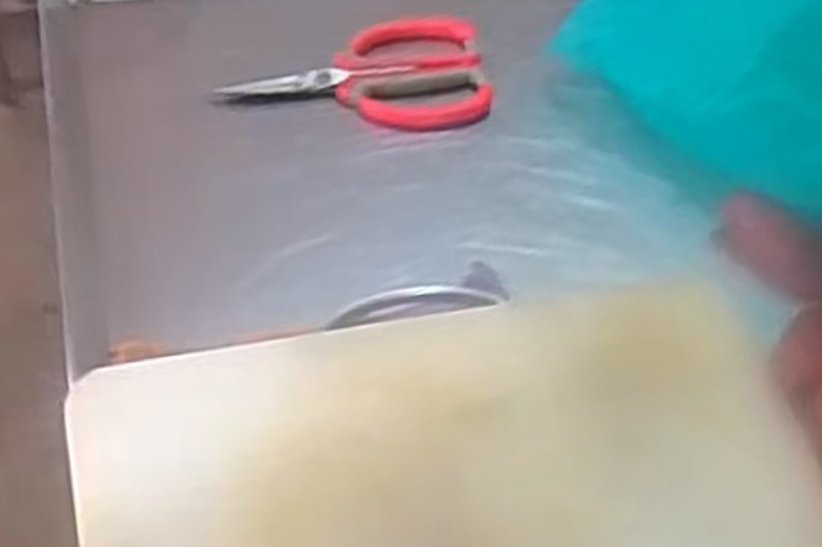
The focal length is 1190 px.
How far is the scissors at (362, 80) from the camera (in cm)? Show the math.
Opposite edges: (215, 96), (493, 96)
Actual span across the line of sight ≈ 15.2 cm
Apparent span = 493 − 215 = 278 px
Depth = focal length × actual span / apparent span = 1190 × 15.2 / 278 = 65.1 cm
